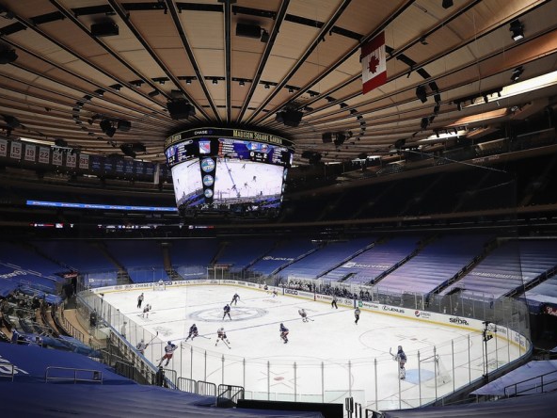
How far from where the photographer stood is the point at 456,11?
660 centimetres

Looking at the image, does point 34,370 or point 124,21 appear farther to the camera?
point 34,370

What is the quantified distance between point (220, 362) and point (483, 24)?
35.4 feet

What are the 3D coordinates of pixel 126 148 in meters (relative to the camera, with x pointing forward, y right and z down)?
(17.49, -6.59, -2.64)

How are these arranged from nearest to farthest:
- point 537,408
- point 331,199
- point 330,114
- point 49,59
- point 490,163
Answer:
point 537,408, point 49,59, point 330,114, point 490,163, point 331,199

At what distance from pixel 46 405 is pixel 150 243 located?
146 feet

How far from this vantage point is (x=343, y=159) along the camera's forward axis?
74.6 feet

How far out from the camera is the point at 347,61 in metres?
8.53

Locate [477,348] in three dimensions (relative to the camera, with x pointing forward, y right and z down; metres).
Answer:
(11.87, 6.08, 4.27)

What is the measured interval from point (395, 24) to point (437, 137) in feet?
38.2

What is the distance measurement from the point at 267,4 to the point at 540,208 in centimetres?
2411

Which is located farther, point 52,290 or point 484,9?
point 52,290

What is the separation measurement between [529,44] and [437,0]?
3.40m

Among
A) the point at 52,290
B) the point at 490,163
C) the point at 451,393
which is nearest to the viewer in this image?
the point at 451,393

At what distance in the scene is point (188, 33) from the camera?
24.0 feet

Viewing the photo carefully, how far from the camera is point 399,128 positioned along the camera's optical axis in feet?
49.4

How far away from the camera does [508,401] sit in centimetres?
798

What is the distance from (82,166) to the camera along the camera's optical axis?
27172 millimetres

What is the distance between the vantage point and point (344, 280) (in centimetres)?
3031

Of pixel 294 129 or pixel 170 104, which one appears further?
pixel 294 129

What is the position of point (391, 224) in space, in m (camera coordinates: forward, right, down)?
(37.20, 10.78, 1.48)

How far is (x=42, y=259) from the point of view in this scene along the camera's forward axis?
3718 centimetres

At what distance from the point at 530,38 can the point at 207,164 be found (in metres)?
9.69
